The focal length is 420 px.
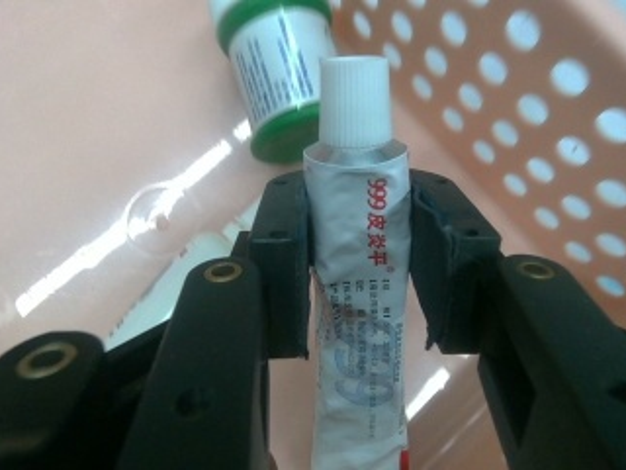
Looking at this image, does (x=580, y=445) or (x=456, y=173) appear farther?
(x=456, y=173)

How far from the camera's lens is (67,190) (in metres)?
0.160

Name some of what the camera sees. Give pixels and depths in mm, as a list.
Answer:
- green-capped bottle [276, 67]: 126 mm
- tube [358, 243]: 95 mm

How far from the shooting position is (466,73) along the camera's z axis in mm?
120

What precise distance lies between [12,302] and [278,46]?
0.128 meters

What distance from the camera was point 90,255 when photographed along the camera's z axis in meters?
0.157

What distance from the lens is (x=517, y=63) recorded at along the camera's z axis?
102 mm

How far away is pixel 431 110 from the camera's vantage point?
0.147 m

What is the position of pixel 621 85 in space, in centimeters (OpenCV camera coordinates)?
(6.4, -3.1, 8.5)

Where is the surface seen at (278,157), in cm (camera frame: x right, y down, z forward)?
(-1.1, -2.6, 14.5)

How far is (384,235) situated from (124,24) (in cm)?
14.2

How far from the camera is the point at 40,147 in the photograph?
16.2 cm

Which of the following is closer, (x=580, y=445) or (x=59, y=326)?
(x=580, y=445)

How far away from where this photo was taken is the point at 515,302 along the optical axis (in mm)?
67

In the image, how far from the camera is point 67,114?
163 millimetres

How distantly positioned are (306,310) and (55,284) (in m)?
0.114

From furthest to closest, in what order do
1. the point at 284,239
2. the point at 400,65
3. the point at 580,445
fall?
the point at 400,65
the point at 284,239
the point at 580,445

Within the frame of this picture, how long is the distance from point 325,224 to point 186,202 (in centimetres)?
8.2
